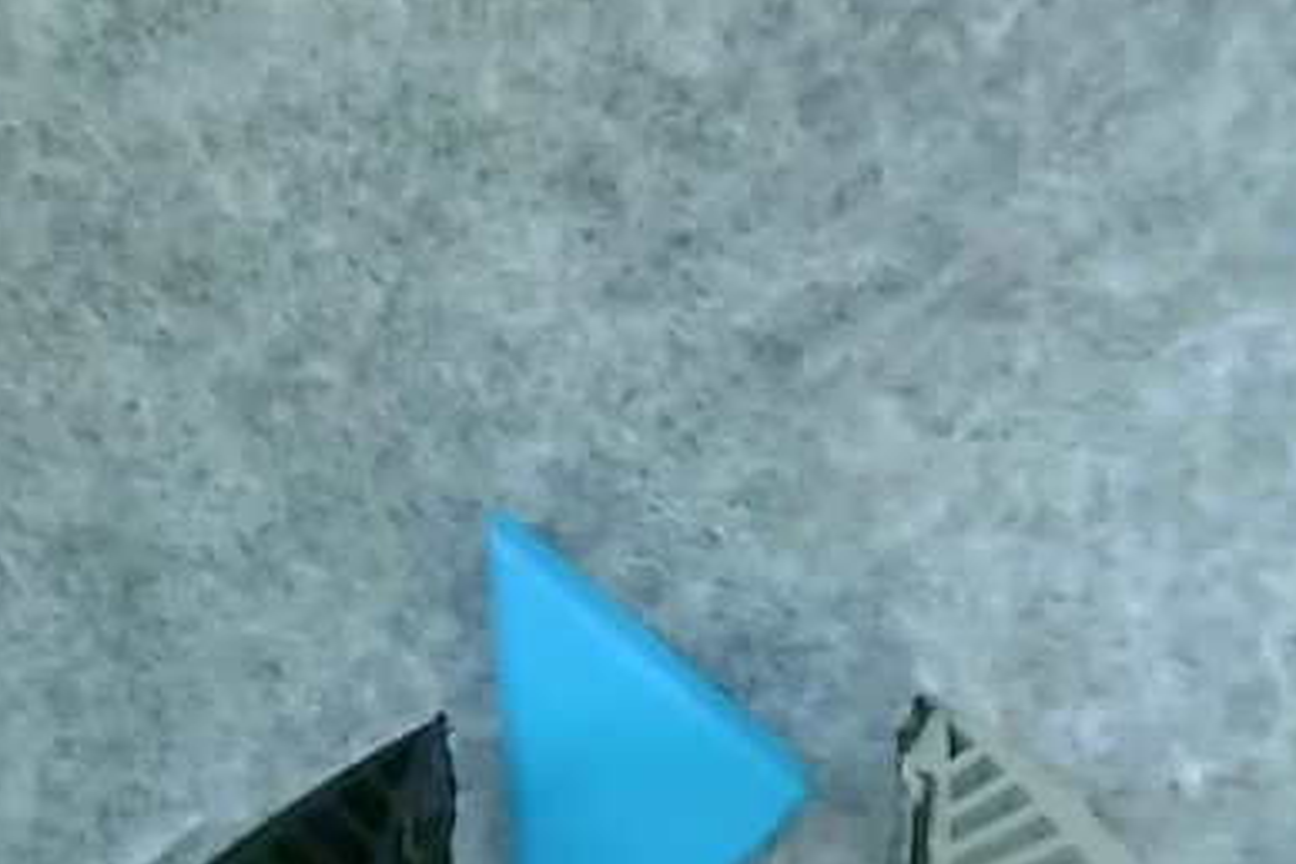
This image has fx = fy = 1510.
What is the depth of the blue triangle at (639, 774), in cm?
12.6
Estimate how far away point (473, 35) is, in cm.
12.2
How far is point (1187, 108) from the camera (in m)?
0.117
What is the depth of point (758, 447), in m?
0.125
